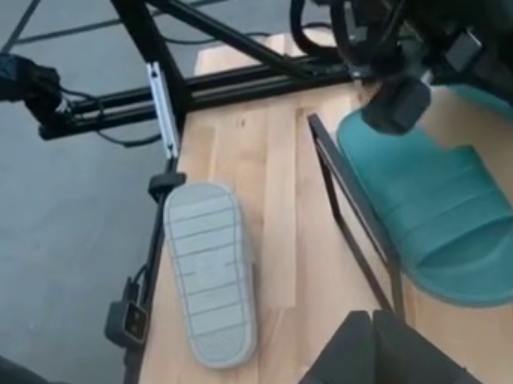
Would moving the pale grey slide seen at [207, 233] rightward in the camera view bring it horizontally closer to the teal-green rubber slide sandal seen at [470, 256]? Format: JSON
Answer: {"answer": "yes"}
Suppose a robot must pull the teal-green rubber slide sandal seen at [470, 256], not push it, so it ends up further off-centre in the image. Which side of the teal-green rubber slide sandal seen at [470, 256] should the gripper hold, left or right? Format: JSON
Answer: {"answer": "right"}
Would a depth camera at this viewpoint give the teal-green rubber slide sandal seen at [470, 256] a greater depth reading than the pale grey slide seen at [207, 233]? Format: JSON
Answer: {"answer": "no"}
